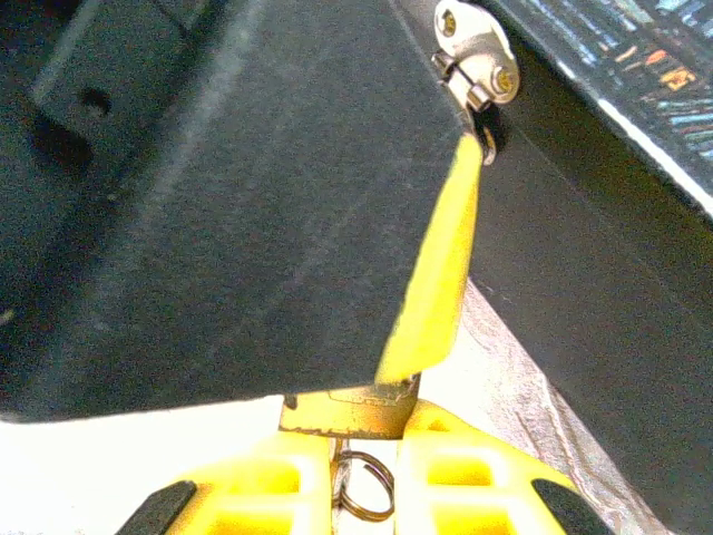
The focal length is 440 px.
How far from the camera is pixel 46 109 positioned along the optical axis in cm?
3.5

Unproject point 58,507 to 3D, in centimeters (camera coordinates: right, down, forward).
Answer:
(-8.5, 6.8, 12.2)

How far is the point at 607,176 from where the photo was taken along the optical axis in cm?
6.9

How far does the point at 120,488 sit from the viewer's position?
0.406 feet

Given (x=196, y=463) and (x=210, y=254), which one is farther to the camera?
(x=196, y=463)

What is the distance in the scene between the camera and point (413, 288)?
5.4 cm

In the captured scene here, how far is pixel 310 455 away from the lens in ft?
0.234

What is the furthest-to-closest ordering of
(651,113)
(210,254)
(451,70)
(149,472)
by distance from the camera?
(149,472), (451,70), (651,113), (210,254)

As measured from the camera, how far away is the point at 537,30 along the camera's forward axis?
6.9cm

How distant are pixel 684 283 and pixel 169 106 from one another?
0.076 m

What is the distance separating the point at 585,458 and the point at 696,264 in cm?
8.6

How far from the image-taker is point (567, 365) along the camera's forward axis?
117 mm

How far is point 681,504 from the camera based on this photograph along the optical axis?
105 millimetres

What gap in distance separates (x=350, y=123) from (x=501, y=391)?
0.359 feet

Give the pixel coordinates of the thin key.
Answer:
(338, 475)

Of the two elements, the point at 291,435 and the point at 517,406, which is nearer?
the point at 291,435

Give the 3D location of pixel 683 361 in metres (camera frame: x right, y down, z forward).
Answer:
(0.059, 0.017, 0.078)

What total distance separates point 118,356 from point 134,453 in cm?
11.2
